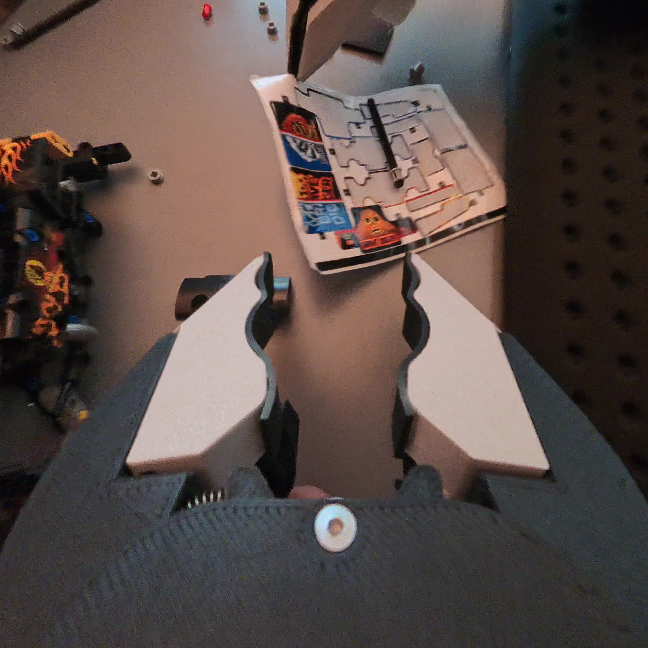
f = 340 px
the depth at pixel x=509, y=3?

23.3 cm or so.

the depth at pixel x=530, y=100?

19.3 cm or so.

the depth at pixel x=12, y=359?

12.5 cm or so.

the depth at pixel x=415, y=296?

10.4 cm or so.

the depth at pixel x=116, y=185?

20.4 cm or so.

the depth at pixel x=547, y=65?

19.3 cm or so.

